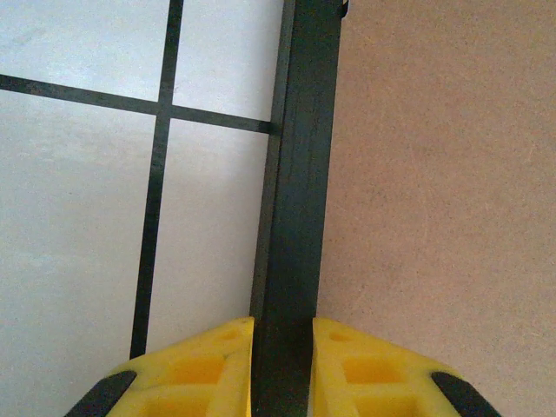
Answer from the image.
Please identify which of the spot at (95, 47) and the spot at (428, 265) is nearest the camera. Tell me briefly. The spot at (95, 47) is nearer.
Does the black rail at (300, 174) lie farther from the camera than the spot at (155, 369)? Yes
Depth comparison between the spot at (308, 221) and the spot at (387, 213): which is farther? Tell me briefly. My answer is the spot at (387, 213).
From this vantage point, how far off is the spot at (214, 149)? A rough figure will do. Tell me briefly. The camera is 4 inches from the spot at (214, 149).
